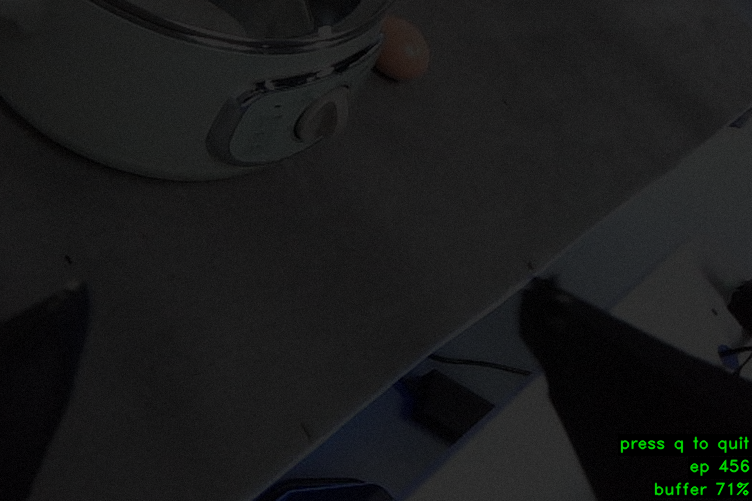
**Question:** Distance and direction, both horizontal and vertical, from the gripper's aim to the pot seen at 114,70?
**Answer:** 9.0 cm to the left, then 0.9 cm up

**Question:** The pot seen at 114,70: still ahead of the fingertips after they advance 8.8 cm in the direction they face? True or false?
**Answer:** true

